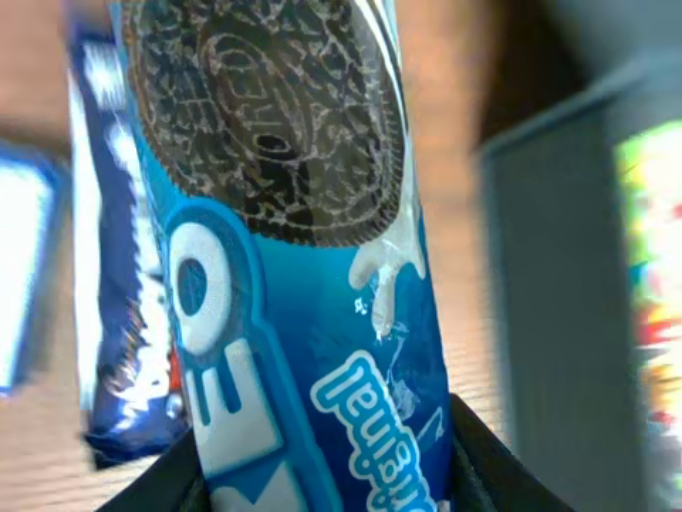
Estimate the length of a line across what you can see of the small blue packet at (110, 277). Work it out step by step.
True size ≈ 13.7 cm
Edge pixels: (69, 34), (141, 455)
Apparent size = sqrt((141 - 69)^2 + (455 - 34)^2) = 427 px
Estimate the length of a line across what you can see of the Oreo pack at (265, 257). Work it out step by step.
True size ≈ 4.1 cm
Edge pixels: (164, 272), (424, 235)
Apparent size = sqrt((424 - 164)^2 + (272 - 235)^2) = 263 px
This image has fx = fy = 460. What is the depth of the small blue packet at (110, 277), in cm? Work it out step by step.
Depth = focal length * true size / apparent size = 460 * 13.7 / 427 = 14.8 cm
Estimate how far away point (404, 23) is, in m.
0.182
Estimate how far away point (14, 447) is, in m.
0.166
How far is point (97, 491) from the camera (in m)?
0.170
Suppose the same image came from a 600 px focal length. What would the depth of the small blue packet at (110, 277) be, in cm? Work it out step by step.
Depth = focal length * true size / apparent size = 600 * 13.7 / 427 = 19.3 cm
